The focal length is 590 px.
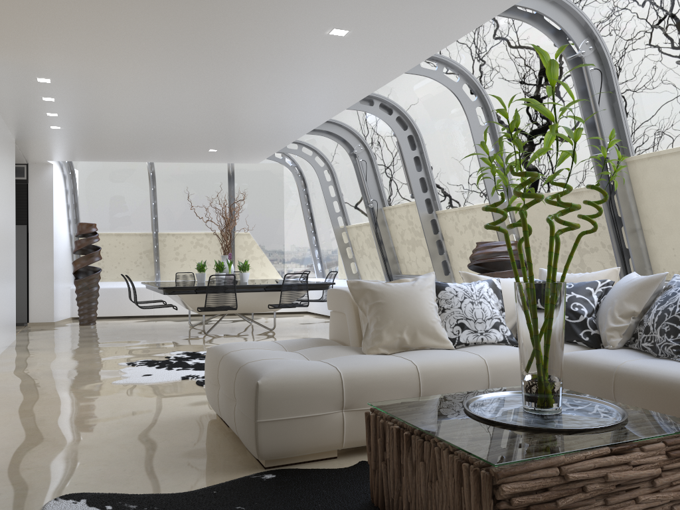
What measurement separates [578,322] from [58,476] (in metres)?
3.13

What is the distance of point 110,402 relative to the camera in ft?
14.6

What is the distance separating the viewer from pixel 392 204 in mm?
9227

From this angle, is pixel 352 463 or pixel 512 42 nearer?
pixel 352 463

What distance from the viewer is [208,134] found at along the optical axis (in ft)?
27.6

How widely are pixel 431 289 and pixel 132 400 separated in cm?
247

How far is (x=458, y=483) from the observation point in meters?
1.89

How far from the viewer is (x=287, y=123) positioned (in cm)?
779

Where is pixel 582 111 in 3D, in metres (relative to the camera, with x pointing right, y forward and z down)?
(2.10, 5.12, -1.24)

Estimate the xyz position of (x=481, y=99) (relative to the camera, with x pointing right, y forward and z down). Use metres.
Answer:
(1.58, 6.57, -1.73)

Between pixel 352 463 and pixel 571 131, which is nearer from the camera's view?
pixel 571 131

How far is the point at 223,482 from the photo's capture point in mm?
2780

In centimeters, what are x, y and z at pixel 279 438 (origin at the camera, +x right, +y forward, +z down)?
(-30, 290, 91)

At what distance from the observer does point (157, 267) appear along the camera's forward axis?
12211 millimetres

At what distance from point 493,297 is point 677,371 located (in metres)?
1.26

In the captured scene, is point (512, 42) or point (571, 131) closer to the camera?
point (571, 131)

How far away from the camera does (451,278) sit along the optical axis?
8.19 metres

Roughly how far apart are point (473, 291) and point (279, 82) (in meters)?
3.29

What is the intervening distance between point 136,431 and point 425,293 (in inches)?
79.1

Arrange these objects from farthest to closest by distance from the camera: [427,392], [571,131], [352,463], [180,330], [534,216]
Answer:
[180,330] → [534,216] → [427,392] → [352,463] → [571,131]

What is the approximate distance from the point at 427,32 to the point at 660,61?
185cm

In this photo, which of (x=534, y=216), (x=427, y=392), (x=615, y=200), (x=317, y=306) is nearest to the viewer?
(x=427, y=392)

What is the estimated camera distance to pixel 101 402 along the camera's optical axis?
14.7ft
